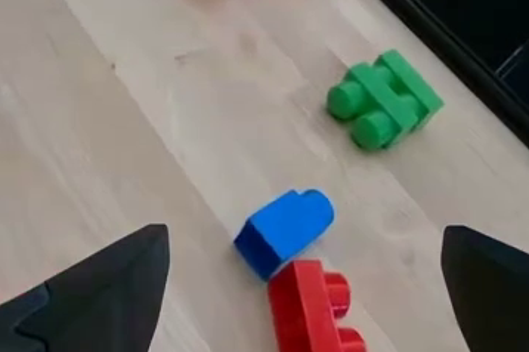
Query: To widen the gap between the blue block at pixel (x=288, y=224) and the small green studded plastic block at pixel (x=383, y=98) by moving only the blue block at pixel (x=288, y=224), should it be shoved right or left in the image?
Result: left
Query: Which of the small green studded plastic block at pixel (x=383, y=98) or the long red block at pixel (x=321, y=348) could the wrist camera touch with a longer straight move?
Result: the small green studded plastic block
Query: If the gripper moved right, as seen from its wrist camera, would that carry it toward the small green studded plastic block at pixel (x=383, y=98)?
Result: yes
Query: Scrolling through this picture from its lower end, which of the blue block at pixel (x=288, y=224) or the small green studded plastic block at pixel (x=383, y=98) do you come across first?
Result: the blue block
